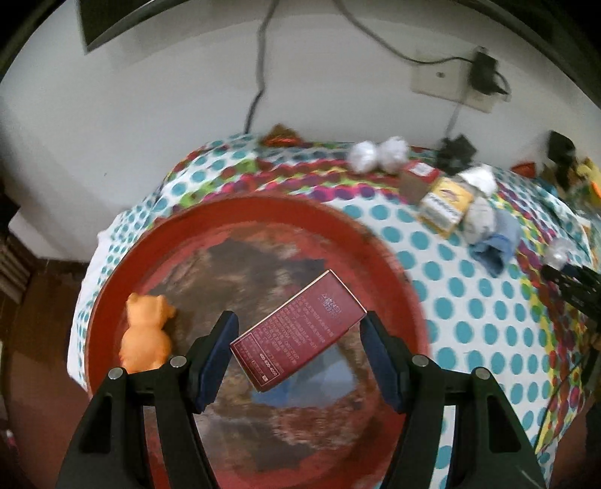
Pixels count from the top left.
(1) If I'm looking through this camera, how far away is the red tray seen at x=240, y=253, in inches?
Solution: Measured from the camera, the red tray seen at x=240, y=253 is 9.9 inches away.
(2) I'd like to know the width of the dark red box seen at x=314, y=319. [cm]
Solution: The true width of the dark red box seen at x=314, y=319 is 2.9 centimetres.
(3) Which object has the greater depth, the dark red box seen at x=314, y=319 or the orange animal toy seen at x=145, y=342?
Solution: Of the dark red box seen at x=314, y=319 and the orange animal toy seen at x=145, y=342, the camera is farther from the orange animal toy.
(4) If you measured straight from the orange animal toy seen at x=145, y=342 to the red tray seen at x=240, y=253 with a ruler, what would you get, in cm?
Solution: Between the orange animal toy seen at x=145, y=342 and the red tray seen at x=240, y=253, the distance is 14.0 centimetres.
